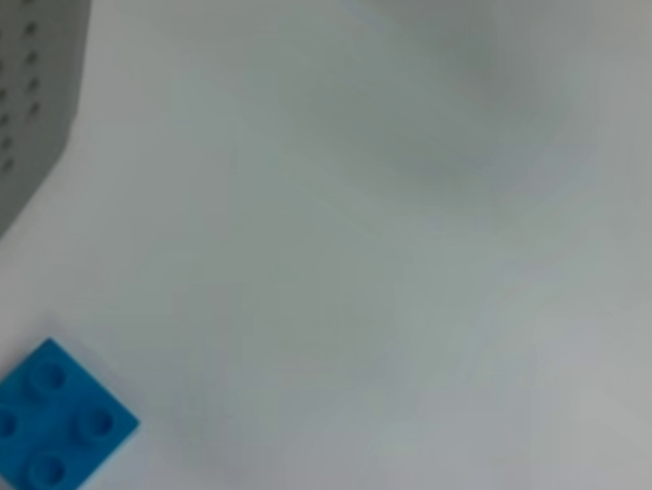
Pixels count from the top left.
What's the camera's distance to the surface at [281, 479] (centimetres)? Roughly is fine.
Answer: about 26 centimetres
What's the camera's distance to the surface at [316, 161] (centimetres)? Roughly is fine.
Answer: about 29 centimetres
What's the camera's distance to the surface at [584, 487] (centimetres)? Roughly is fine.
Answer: about 28 centimetres
